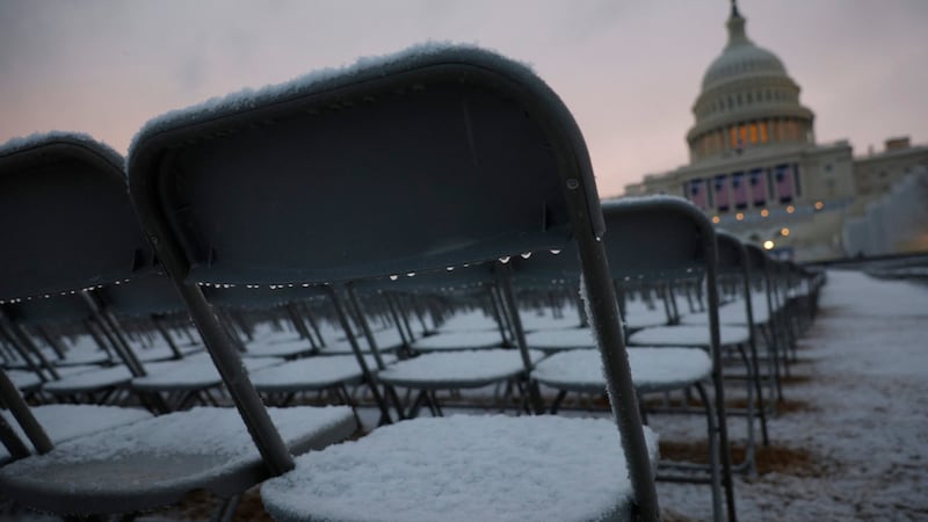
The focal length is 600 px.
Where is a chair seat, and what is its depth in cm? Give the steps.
Pixel: (640, 362)
Opposite edges: (531, 374), (710, 367)
Size in the image = √((710 − 531)² + (374 − 367)²) = 179 px
Actual size ≈ 38.0 cm
Depth = focal length × actual size ÷ size in the image = 600 × 38.0 ÷ 179 = 127.4 cm
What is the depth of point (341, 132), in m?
0.590
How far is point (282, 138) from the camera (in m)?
0.602
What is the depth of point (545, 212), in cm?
57.5
